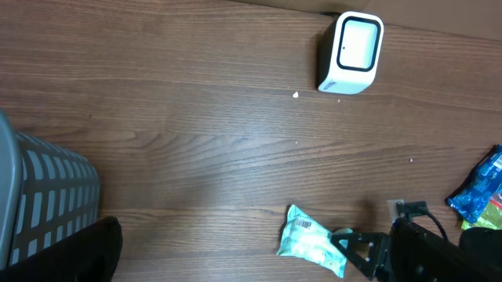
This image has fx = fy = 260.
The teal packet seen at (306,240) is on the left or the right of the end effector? right
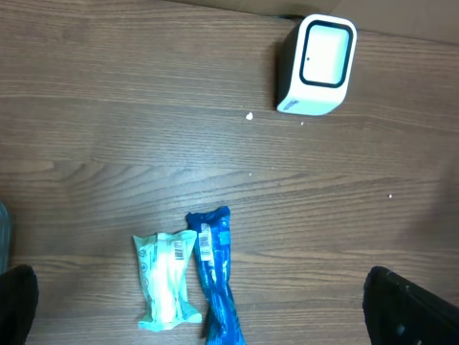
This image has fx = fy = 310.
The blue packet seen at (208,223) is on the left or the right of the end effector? right
